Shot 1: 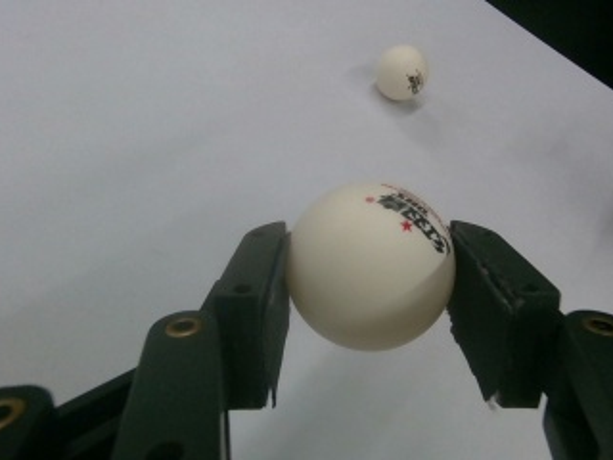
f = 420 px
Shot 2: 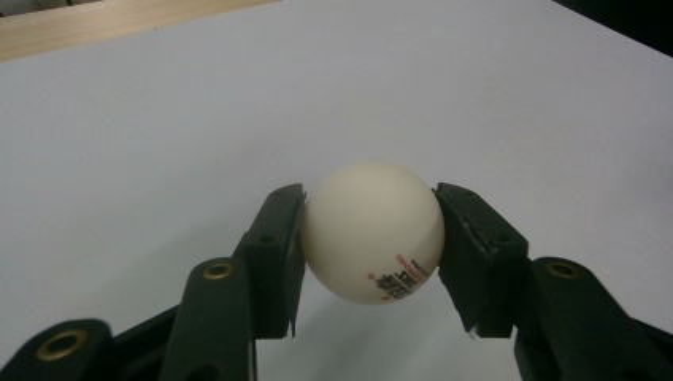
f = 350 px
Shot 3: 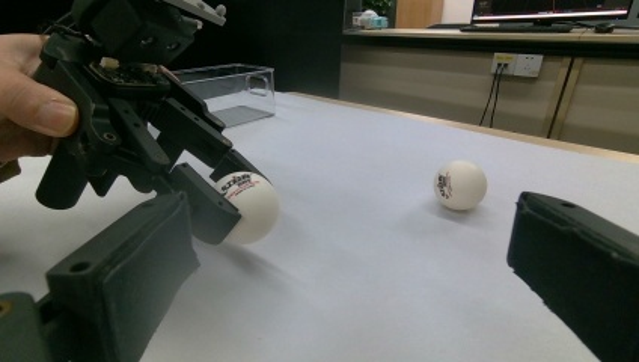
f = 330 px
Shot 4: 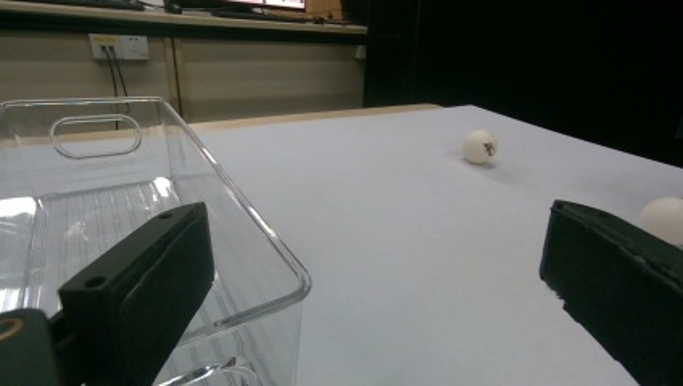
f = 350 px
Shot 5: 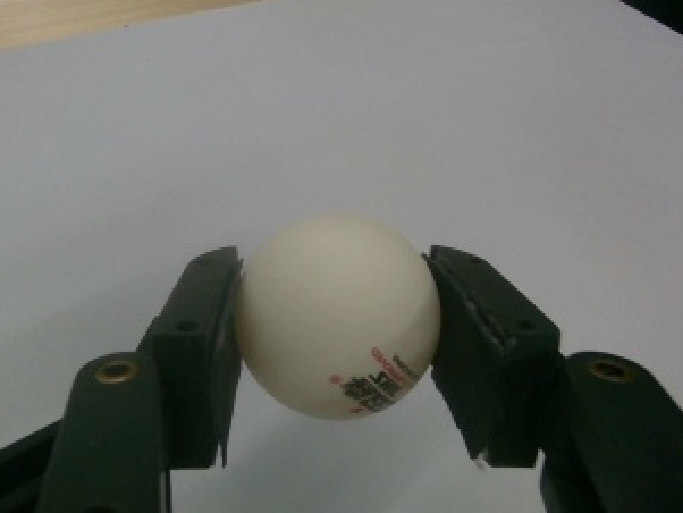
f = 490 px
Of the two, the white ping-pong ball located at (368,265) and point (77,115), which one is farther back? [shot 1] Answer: Point (77,115)
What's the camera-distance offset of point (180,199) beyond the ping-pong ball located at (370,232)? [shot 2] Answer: 10.4 cm
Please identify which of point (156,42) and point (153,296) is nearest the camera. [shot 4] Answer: Point (153,296)
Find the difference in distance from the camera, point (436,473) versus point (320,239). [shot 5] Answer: 9.0 cm
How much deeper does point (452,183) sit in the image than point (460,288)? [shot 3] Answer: 5.6 cm
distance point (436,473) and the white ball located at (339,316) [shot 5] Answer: 11.9 cm
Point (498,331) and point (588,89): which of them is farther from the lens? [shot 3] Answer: Point (588,89)
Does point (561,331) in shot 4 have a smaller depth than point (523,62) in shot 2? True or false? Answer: True
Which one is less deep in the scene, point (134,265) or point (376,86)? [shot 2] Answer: Point (134,265)
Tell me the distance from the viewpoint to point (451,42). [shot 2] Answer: 30.5 cm
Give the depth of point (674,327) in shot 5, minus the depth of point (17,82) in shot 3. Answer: 8.3 cm
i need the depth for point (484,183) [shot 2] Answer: 20.8 cm
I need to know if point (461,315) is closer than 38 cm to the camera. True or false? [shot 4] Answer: True
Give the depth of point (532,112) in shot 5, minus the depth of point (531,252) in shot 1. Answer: 4.5 cm
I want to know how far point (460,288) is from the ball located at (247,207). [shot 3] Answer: 13.0 cm
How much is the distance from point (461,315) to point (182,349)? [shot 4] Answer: 16.5 cm
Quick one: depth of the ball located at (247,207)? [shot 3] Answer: 16.6 cm
